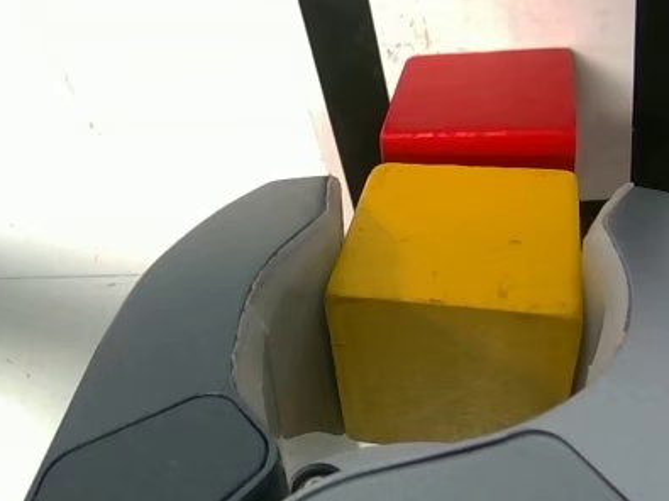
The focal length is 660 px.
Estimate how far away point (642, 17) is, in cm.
15.2
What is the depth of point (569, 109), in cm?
13.5
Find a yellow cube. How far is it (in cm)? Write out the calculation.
Position in the image: (456, 281)
Opposite edges: (327, 303), (581, 303)
Size in pixels = 581 - 327 = 254 px
True size ≈ 3.8 cm
Depth = focal length × true size / size in pixels = 660 × 3.8 / 254 = 9.9 cm
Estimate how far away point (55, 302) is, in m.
0.270
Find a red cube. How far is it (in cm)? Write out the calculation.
Position in the image: (498, 109)
Opposite edges: (388, 110), (575, 110)
Size in pixels = 575 - 388 = 187 px
True size ≈ 3.9 cm
Depth = focal length × true size / size in pixels = 660 × 3.9 / 187 = 13.8 cm
